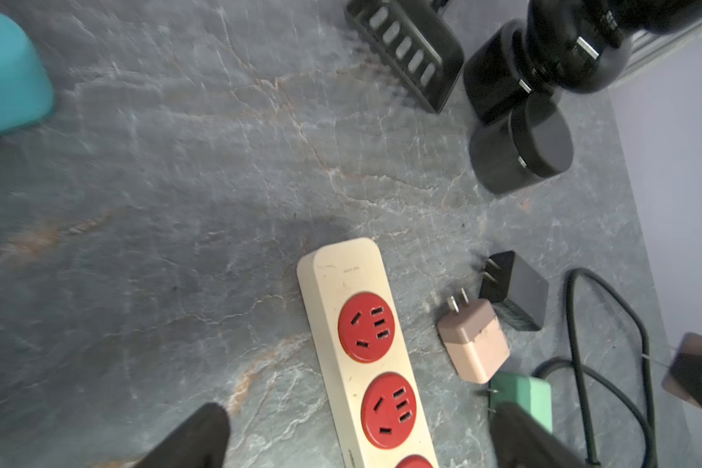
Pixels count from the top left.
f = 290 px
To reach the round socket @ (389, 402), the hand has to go right.
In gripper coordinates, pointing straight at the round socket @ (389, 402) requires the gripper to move down.
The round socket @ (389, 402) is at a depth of 16.2 centimeters.
